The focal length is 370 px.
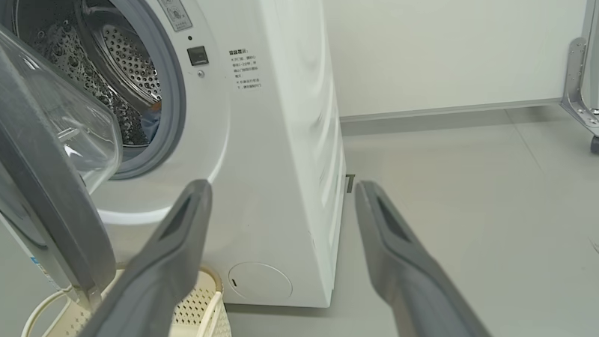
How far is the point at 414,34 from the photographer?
35.80 inches

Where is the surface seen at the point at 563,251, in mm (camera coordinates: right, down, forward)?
(438, 138, 633)

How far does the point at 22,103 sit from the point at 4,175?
0.158 feet

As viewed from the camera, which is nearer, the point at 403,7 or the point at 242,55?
the point at 242,55

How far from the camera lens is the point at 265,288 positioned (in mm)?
579

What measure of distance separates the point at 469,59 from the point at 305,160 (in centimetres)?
63.9

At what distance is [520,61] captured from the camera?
90.6 cm

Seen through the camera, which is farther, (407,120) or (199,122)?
(407,120)

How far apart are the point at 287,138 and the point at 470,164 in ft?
2.050

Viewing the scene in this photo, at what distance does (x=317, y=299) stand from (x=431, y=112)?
642mm

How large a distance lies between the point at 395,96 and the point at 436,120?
0.626 feet

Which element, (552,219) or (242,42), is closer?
(242,42)

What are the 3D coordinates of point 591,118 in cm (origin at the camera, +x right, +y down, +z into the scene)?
(66.5, -11.3, 88.5)

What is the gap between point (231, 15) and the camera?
0.373 m

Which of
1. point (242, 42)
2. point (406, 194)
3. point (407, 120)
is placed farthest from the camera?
point (407, 120)

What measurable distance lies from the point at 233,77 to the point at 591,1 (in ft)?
2.746

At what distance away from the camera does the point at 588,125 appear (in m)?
0.861

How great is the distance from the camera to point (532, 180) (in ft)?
2.649

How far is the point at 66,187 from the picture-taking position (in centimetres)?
24.2

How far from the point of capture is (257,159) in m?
0.451

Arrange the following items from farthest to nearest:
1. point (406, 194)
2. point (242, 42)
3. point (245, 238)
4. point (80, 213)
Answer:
point (406, 194)
point (245, 238)
point (242, 42)
point (80, 213)

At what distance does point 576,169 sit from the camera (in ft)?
2.660

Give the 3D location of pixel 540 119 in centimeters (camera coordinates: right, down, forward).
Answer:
(62.7, -12.8, 101.3)
